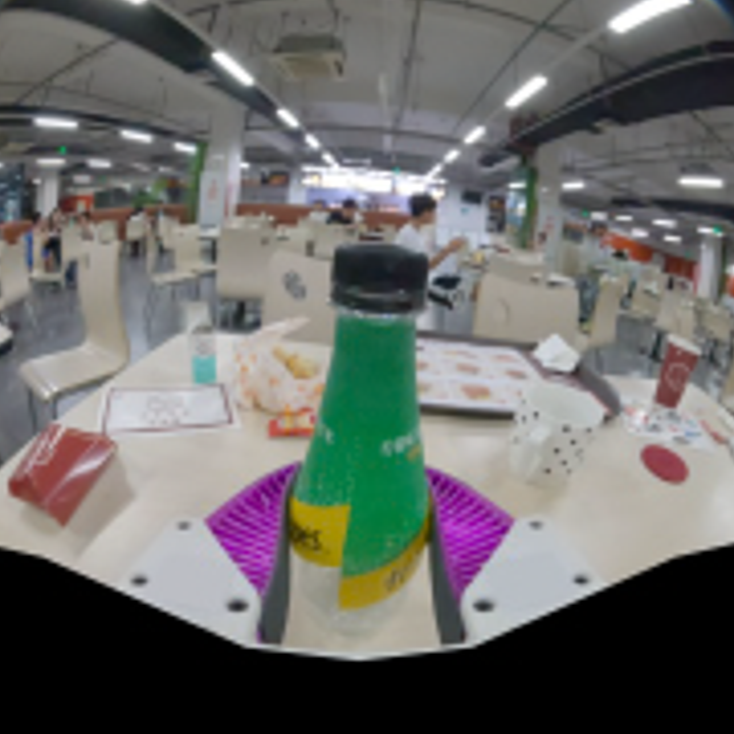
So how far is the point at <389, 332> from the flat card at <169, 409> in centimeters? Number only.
36.6

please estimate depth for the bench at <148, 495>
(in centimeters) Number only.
24.5

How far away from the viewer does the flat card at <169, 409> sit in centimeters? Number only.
36.7

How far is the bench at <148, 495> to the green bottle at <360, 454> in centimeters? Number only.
24.9

